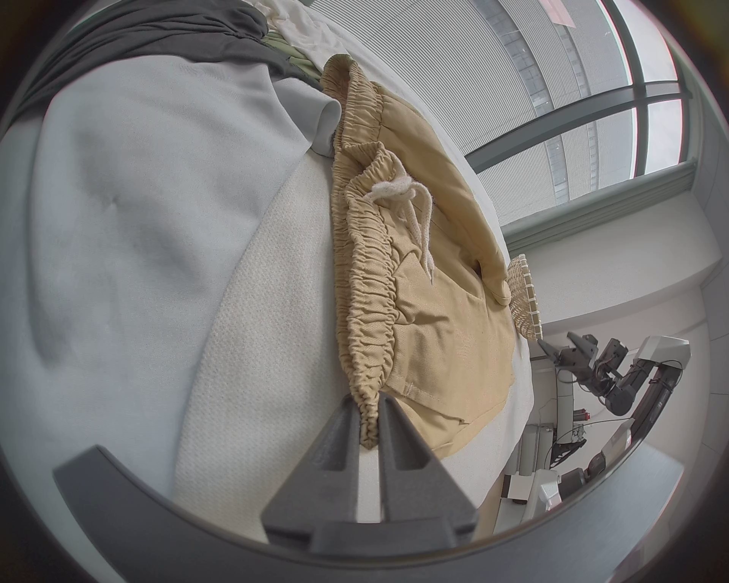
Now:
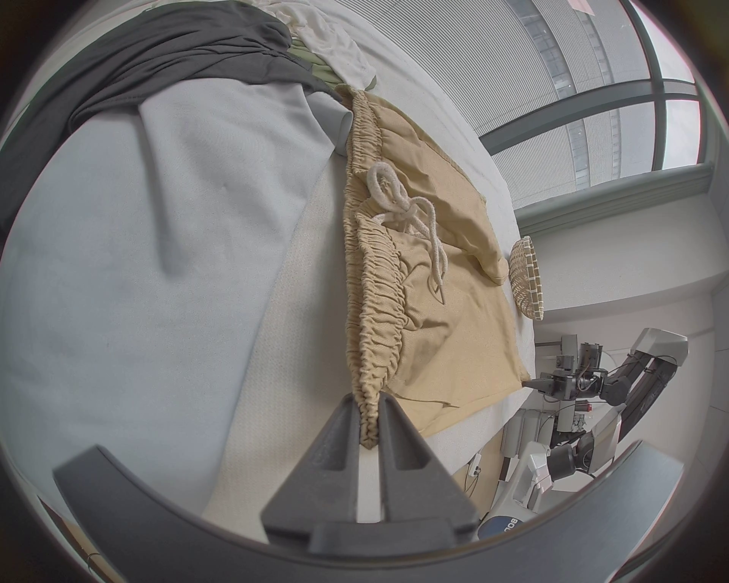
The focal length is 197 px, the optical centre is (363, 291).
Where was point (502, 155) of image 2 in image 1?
[483, 174]
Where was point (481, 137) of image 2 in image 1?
[464, 156]
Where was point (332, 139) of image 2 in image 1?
[307, 135]
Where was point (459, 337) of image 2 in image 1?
[474, 387]
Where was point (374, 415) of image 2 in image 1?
on the gripper
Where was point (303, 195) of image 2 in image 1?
[258, 213]
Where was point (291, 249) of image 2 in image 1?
[234, 303]
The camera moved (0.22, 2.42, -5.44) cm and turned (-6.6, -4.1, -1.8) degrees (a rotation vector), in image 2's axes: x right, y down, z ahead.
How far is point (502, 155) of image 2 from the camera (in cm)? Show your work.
Match in image 1: (483, 174)
Lens distortion: too large to triangulate
Estimated depth: about 102.6 cm
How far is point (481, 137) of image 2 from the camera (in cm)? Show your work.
Match in image 1: (464, 156)
Lens distortion: too large to triangulate
Estimated depth: about 102.5 cm
